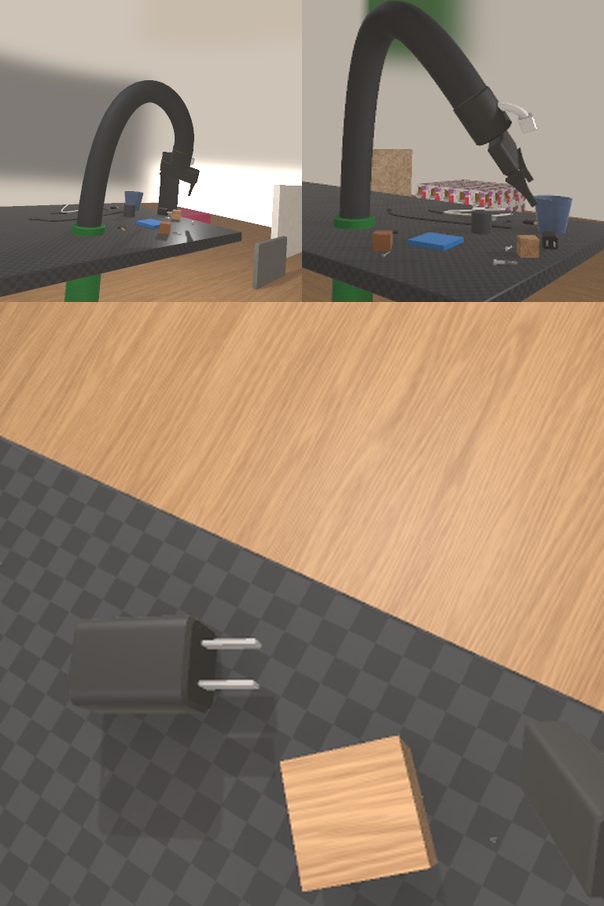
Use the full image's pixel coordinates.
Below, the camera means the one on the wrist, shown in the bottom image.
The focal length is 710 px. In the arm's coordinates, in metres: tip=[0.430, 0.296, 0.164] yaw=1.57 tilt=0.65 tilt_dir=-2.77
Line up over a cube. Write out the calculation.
Cube: at (357, 814)
Spot straight below the gripper: (297, 785)
Gap right in the image ~ 0.015 m
Gap up in the image ~ -0.008 m
Image right, in the arm's axes = (cos(yaw), sin(yaw)) = (cos(1.57), sin(1.57)) = (0.001, 1.000)
Image up, in the arm's axes = (-sin(yaw), cos(yaw)) = (-1.000, 0.001)
Move = gap right * image right + gap up * image up = 0.015 * (0.001, 1.000) + (-0.008) * (-1.000, 0.001) = (0.008, 0.015) m
New position = tip + move = (0.430, 0.296) + (0.008, 0.015) = (0.438, 0.311) m
Length of the move = sqrt(0.008**2 + 0.015**2) = 0.017 m
Lined up to begin with (within 0.02 m)? 0.017 < 0.02, so yes
